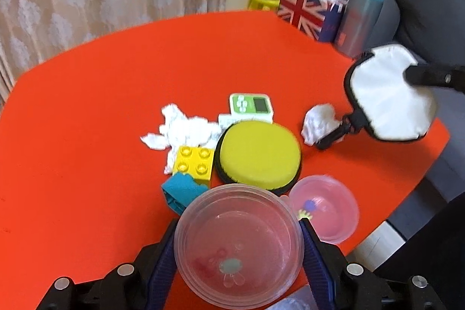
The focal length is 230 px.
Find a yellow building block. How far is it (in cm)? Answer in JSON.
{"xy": [195, 165], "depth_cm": 18.8}
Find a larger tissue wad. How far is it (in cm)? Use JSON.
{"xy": [183, 132], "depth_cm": 21.1}
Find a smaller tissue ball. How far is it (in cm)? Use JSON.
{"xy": [317, 123], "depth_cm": 23.1}
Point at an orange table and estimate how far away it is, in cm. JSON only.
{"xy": [86, 138], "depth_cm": 21.5}
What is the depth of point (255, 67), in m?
0.321
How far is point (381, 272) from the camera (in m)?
0.410
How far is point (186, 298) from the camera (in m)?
0.145
